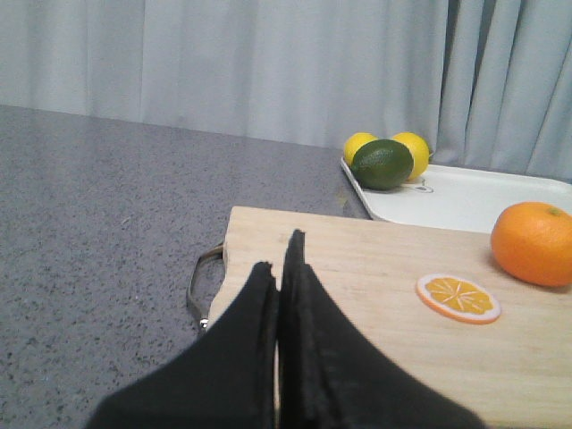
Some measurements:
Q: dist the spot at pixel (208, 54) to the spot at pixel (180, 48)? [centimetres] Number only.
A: 4.6
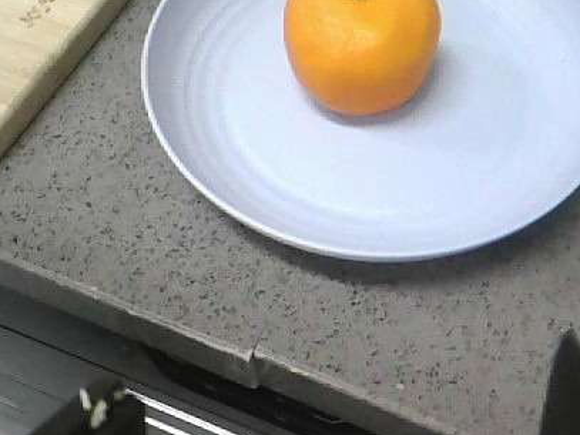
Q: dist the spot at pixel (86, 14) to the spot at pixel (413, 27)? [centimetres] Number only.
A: 17.6
